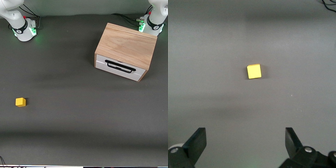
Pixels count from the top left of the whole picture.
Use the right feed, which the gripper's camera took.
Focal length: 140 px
Of the block at (254, 71) and pixel (260, 133), the camera is farther from pixel (260, 133).
Looking through the camera, pixel (226, 61) is about 58.4 cm away.
Between pixel (254, 99) and pixel (297, 145), the greater distance from the camera belongs to pixel (254, 99).
The range from the camera to pixel (237, 88) is 60.5 cm.
The camera is separated from pixel (258, 144) by 65.5 cm.
In camera coordinates, pixel (240, 42) has a depth of 56.5 cm.
A straight line from pixel (258, 144) to pixel (240, 42) would be 48.0 cm long.
